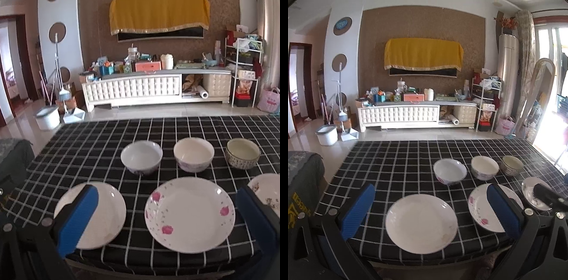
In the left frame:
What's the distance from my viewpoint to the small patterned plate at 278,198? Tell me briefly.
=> That's 27.5 centimeters.
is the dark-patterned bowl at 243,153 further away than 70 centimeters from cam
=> No
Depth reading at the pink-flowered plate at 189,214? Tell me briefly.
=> Its depth is about 31.4 centimeters.
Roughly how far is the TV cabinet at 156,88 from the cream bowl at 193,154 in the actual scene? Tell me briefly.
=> Roughly 140.6 centimeters.
